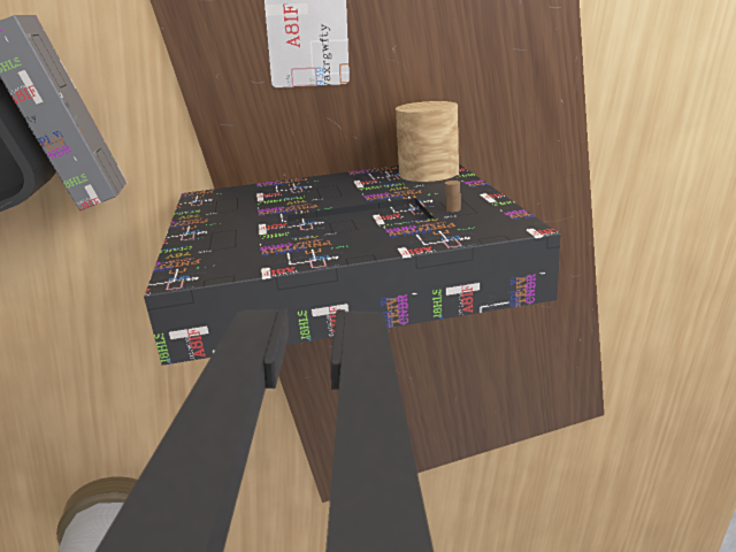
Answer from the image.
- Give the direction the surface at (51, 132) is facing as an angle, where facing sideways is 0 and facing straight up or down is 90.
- 90 deg
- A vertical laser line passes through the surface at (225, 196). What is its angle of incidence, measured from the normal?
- 90 deg
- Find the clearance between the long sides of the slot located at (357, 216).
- 0.044 metres
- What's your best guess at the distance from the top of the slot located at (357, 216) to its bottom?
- 0.004 metres
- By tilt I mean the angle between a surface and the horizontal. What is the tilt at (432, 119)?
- 4 deg
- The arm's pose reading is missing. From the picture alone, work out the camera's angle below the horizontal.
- 64 deg
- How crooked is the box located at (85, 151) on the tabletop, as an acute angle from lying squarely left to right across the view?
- 71 deg
